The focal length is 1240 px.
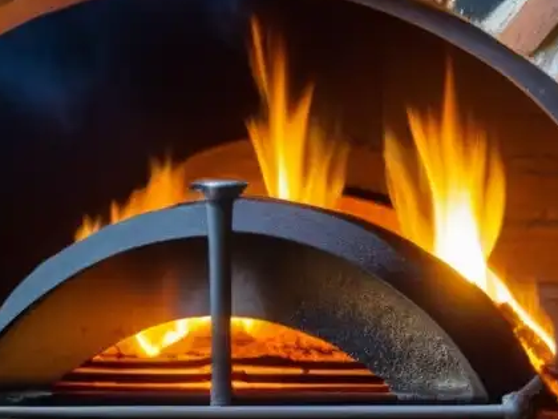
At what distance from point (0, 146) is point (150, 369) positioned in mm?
606

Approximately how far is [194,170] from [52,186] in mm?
255

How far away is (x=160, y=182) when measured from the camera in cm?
219

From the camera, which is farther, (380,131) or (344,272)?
(380,131)

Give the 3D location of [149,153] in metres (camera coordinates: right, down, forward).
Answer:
(-0.23, -0.10, 2.20)

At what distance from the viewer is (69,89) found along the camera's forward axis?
7.16ft

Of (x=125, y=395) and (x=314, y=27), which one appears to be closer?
(x=125, y=395)

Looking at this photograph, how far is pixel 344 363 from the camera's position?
187cm

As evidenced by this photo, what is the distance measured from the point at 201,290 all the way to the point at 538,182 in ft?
2.39

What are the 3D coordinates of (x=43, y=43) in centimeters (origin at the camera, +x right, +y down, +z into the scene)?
(-42, -29, 216)

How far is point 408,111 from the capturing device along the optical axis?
84.8 inches

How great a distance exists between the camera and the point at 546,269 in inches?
83.6

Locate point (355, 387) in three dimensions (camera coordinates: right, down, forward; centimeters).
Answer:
(10, 24, 171)

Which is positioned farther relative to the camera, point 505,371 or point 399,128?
point 399,128

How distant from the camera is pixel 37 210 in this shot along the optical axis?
7.21 feet

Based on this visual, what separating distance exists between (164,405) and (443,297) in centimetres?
38

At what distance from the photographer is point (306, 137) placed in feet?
7.11

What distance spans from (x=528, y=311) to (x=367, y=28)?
556mm

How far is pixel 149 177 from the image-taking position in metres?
2.20

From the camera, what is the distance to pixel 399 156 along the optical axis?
2.16 metres

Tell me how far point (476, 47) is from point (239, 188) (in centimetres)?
39
